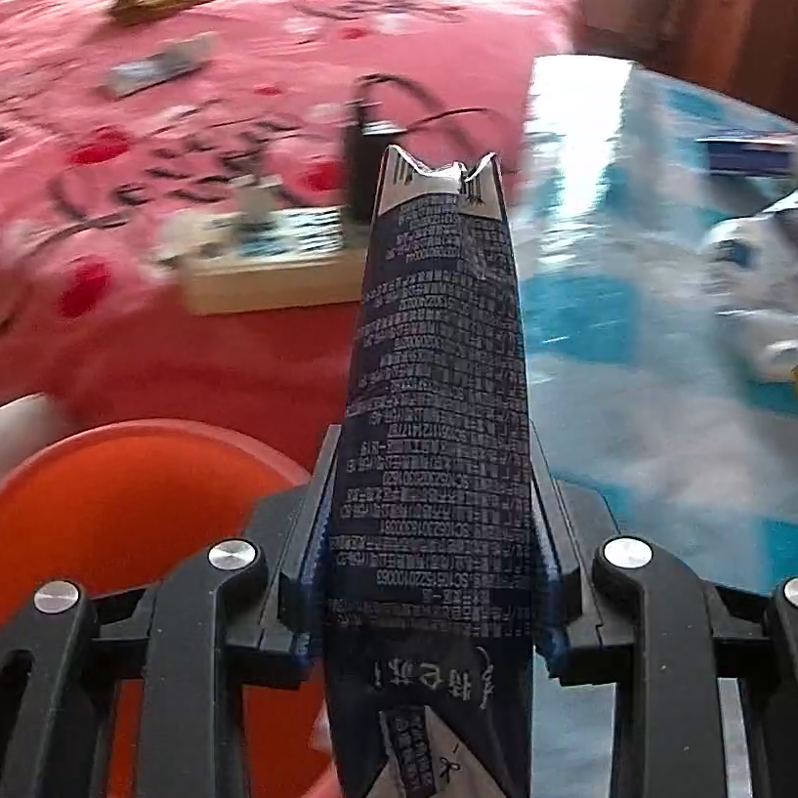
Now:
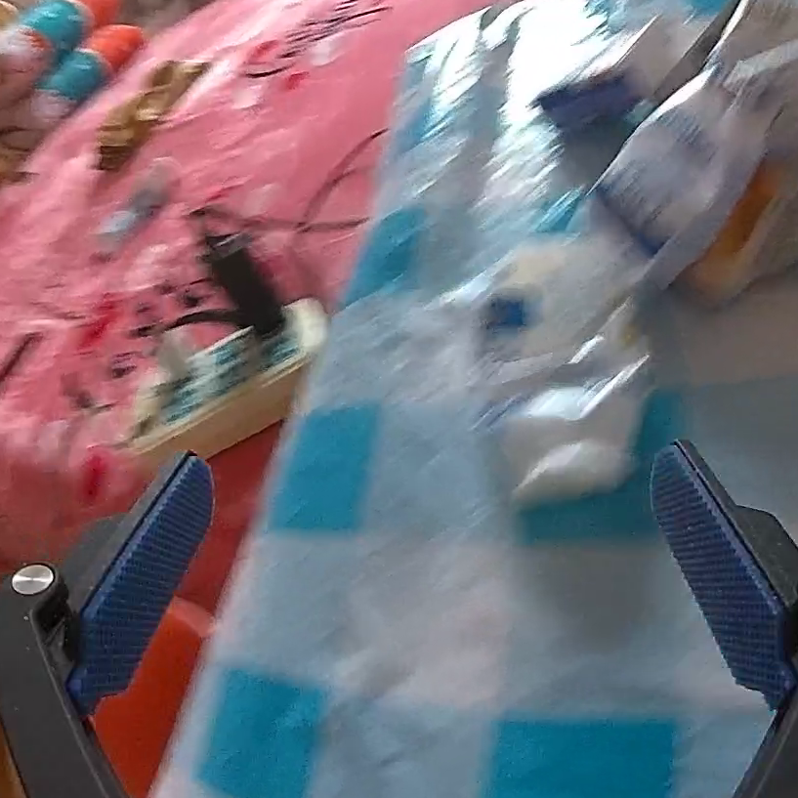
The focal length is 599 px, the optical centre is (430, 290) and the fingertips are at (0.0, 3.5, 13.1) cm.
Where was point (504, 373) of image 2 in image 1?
[733, 292]
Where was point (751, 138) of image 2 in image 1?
out of view
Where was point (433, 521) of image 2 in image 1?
[681, 375]
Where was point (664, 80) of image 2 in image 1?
out of view
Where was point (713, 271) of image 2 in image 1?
out of view
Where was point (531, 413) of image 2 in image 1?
[770, 318]
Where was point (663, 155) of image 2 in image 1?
out of view
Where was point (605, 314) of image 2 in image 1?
[789, 281]
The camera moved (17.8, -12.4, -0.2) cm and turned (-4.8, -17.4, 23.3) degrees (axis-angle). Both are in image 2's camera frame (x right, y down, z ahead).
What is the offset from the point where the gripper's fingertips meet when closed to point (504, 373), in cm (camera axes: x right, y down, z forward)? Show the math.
In image 1: (733, 292)
Lens distortion: too large to triangulate
Depth by eye ≈ 21.3 cm
Right of the camera = (x - centre x) · depth / focal length = (504 - 430) · 21.3 / 599 = 2.6 cm
Down from the camera = (y - centre y) · depth / focal length = (373 - 290) · 21.3 / 599 = 3.0 cm
Offset = (right, down, depth) - fingertips = (2.6, 3.0, 21.3) - (0.0, 3.5, 13.1) = (2.6, -0.5, 8.2) cm
Between the fingers? no
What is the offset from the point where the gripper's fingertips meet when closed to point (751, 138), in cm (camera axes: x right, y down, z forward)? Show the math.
In image 1: out of view, so can't triangulate
Depth by eye ≈ 18.2 cm
Right of the camera ≈ 11.2 cm
Down from the camera ≈ -5.3 cm
Offset = (right, down, depth) - fingertips = (11.2, -5.3, 18.2) - (0.0, 3.5, 13.1) = (11.2, -8.8, 5.1) cm
Between the fingers? no
